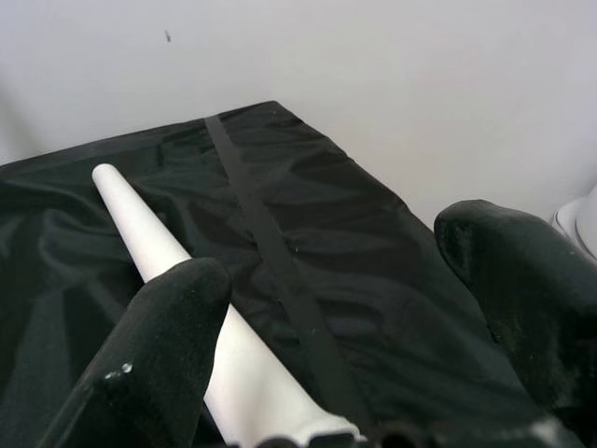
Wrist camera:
What is the depth value of the point at x=520, y=313? Round it. Answer in a sentence.
=> It's 0.07 m away.
Who is nearer to the camera, the point at x=13, y=36 or the point at x=401, y=349? Tell me briefly.
=> Closer: the point at x=401, y=349
Under 0.02 m from the camera, the point at x=109, y=397?
=> no
Hey, which is nearer the camera, the point at x=465, y=82 or the point at x=312, y=221? Answer in a sentence.
=> The point at x=312, y=221 is in front.
